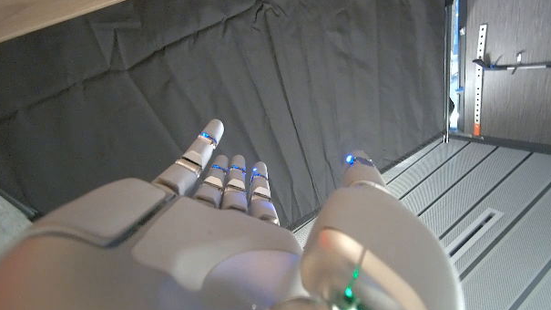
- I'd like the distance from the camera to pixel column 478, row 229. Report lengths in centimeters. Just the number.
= 133.5
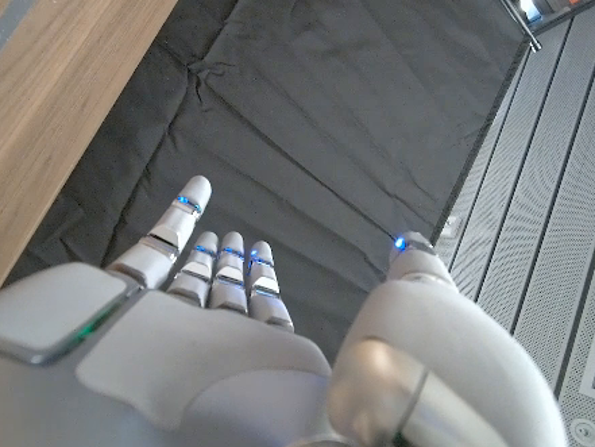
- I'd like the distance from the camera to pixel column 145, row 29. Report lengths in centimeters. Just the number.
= 42.2
